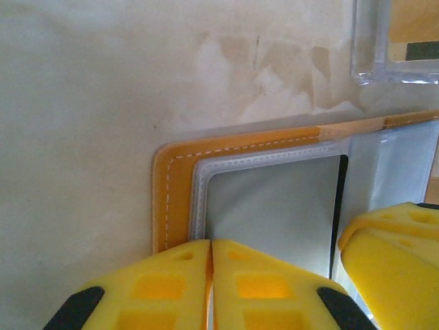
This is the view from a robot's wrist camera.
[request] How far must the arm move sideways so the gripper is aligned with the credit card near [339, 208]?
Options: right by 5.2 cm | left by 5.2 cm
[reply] right by 5.2 cm
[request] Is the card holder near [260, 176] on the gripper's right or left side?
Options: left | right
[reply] right
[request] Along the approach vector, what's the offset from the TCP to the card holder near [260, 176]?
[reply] 1.5 cm.
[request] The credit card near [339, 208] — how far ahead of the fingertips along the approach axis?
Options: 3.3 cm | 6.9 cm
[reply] 3.3 cm
